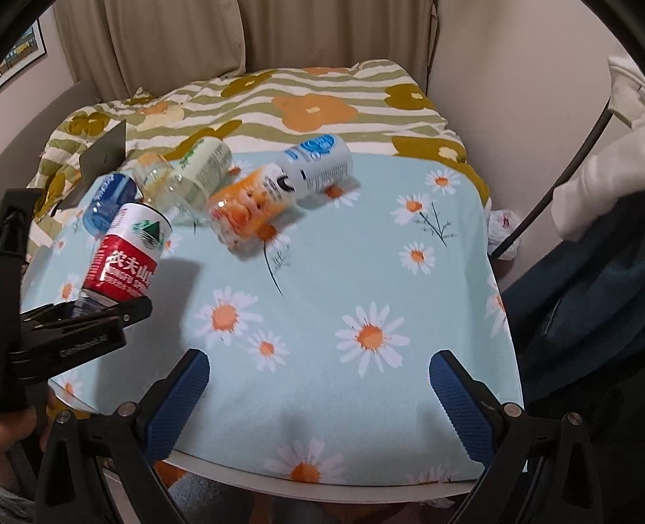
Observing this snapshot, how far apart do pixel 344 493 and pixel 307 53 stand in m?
1.667

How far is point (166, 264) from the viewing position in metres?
0.268

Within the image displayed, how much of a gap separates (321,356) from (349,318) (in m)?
0.043

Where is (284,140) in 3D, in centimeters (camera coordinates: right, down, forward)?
(-10.7, -35.2, 69.7)

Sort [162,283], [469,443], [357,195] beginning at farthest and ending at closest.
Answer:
[357,195]
[162,283]
[469,443]

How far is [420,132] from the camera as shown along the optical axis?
623 millimetres

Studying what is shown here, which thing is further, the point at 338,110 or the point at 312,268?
the point at 338,110

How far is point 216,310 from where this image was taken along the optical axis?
237 millimetres

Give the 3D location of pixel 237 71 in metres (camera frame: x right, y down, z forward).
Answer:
(-0.444, -1.027, 1.082)

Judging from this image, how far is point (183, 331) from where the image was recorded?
225 mm

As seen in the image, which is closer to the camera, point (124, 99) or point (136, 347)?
point (136, 347)

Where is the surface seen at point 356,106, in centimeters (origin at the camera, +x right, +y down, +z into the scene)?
(12.3, -55.5, 81.5)

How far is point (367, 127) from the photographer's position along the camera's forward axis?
724 millimetres

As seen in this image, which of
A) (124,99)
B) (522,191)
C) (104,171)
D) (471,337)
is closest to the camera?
(471,337)

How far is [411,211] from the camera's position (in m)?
0.301

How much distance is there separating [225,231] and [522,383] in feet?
1.172

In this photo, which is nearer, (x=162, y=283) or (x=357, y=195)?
(x=162, y=283)

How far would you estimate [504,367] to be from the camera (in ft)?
0.495

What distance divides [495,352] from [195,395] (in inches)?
7.98

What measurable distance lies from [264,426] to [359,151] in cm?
51.5

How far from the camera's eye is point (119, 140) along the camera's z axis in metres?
0.708

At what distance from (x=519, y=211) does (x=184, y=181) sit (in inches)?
31.54

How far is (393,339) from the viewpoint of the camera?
0.717 ft
